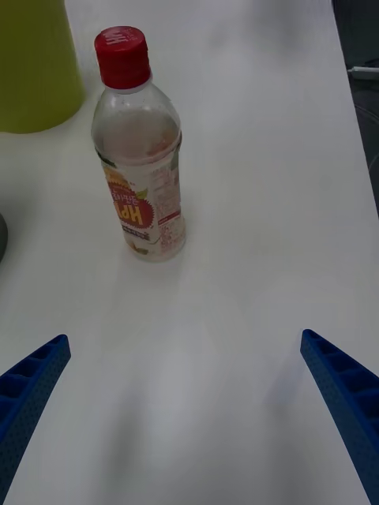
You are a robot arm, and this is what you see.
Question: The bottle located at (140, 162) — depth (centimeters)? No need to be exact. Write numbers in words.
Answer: Twenty-two centimetres

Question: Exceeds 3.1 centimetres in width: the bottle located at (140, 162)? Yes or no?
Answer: Yes

